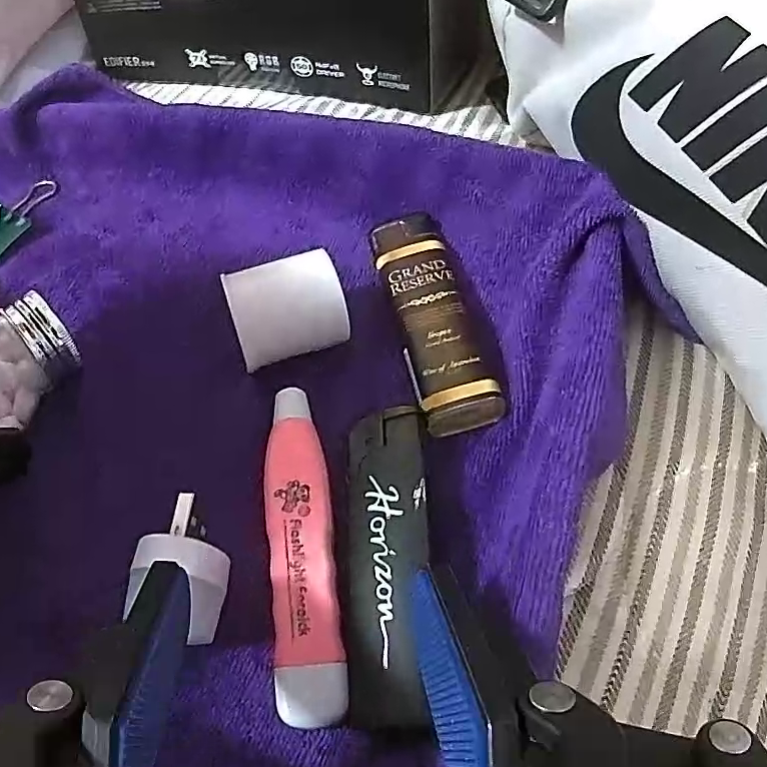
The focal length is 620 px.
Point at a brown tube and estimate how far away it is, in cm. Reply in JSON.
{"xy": [457, 389], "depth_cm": 16.1}
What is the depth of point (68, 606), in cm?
15.4
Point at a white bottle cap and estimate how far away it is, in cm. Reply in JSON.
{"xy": [289, 307], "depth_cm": 16.7}
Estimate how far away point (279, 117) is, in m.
0.207
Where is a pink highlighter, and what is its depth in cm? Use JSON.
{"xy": [312, 674], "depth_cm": 12.7}
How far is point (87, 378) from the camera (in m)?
0.195
